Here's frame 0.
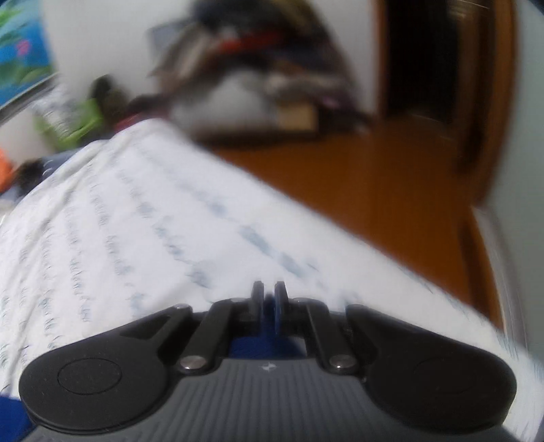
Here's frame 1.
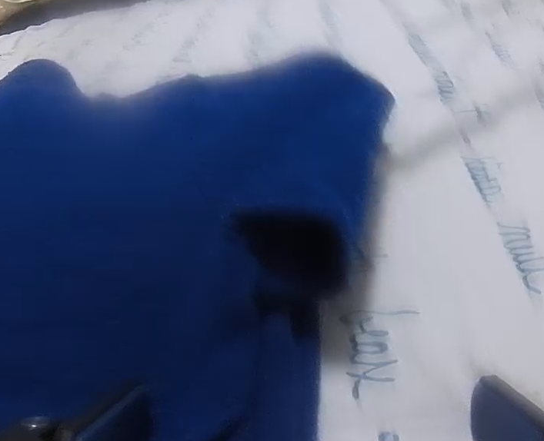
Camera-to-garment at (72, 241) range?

0.2 m

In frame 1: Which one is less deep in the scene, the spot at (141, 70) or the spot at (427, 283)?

the spot at (427, 283)

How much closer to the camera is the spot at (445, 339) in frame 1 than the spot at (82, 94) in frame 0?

1.6 m

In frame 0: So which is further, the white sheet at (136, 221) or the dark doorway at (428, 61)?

the dark doorway

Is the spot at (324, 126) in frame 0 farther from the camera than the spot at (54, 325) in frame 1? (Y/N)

Y

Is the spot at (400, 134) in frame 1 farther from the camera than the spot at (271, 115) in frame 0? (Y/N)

N

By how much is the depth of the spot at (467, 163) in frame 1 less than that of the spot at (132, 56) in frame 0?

1.5 m

